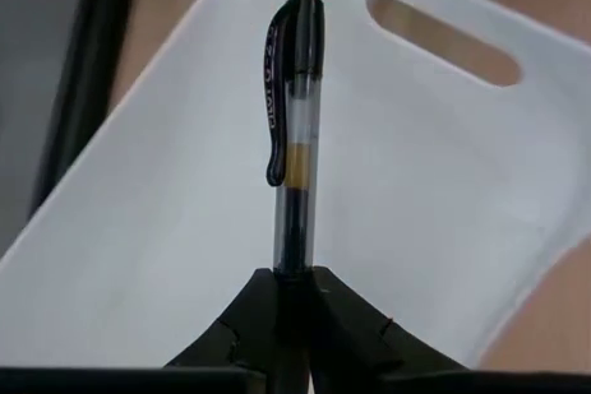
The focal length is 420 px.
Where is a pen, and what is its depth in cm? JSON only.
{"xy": [294, 45], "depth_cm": 9.4}
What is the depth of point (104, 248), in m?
0.177
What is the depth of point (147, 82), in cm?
13.9
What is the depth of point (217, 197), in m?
0.210
